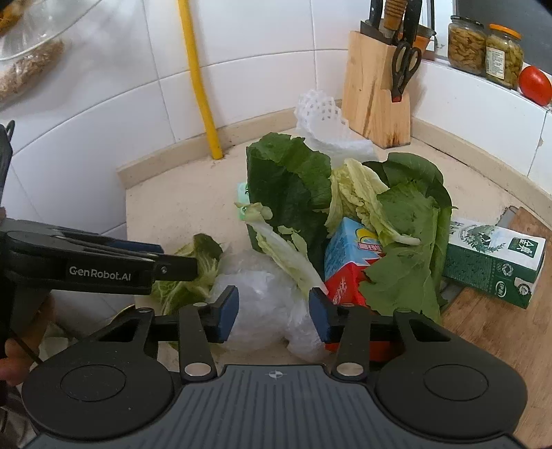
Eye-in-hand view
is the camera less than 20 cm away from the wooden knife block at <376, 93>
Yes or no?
no

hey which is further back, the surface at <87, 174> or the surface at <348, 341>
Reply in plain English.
When the surface at <87, 174> and the surface at <348, 341> are compared by camera distance, the farther is the surface at <87, 174>.

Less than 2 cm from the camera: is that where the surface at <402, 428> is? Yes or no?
no

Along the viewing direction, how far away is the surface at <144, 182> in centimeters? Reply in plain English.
The camera sees the surface at <144, 182> at a depth of 43.1 cm.

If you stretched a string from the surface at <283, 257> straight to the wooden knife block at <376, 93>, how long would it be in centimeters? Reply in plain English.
The straight-line distance between the surface at <283, 257> and the wooden knife block at <376, 93> is 35.9 cm.

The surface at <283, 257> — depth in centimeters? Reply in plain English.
The distance between the lens and the surface at <283, 257> is 21.3 cm.

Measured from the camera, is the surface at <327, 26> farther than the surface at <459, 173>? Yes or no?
yes

